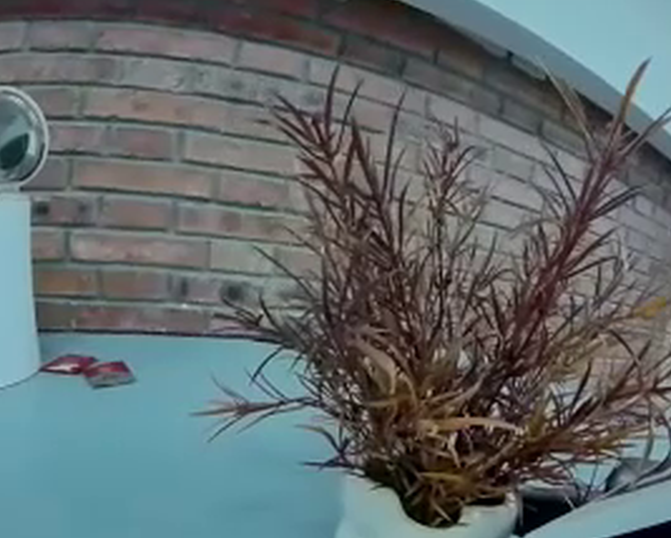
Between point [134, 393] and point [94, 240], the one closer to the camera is point [134, 393].
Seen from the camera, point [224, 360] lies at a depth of 21.5 in.
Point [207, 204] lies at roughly 25.3 in from the camera.
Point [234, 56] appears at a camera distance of 24.8 in.
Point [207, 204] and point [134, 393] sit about 13.4 in from each other.
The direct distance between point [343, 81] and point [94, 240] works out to 19.4 in.
